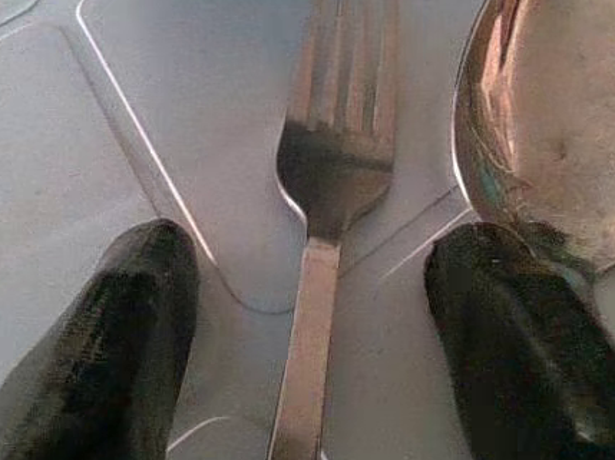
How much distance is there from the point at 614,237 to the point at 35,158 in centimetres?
11.2

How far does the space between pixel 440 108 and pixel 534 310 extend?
64 mm

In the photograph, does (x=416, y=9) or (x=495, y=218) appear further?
(x=416, y=9)

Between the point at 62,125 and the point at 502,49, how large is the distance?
90 millimetres

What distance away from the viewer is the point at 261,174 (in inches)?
4.51

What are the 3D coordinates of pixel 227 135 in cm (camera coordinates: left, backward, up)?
(1.7, -11.9, 2.0)

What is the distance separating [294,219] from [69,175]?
4.7 centimetres

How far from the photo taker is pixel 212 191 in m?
0.113

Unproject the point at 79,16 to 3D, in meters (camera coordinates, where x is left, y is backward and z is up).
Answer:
(0.055, -0.135, 0.052)

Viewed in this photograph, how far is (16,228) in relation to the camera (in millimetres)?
109

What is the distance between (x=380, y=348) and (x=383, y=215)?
2.6 cm

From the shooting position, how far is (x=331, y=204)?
0.109m

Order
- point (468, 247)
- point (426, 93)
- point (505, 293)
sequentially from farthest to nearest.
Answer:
1. point (426, 93)
2. point (468, 247)
3. point (505, 293)

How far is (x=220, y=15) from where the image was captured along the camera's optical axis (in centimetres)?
13.4

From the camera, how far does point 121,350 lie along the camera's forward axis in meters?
0.065

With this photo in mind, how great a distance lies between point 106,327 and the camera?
2.60 inches

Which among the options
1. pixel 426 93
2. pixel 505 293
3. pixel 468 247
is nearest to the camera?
pixel 505 293

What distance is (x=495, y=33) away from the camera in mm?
111

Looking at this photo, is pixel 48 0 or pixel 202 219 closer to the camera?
pixel 202 219

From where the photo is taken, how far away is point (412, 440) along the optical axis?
0.092 meters

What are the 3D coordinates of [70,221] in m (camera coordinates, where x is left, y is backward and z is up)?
(0.046, -0.109, 0.002)

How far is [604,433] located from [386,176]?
0.203 feet

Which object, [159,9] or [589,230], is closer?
[589,230]
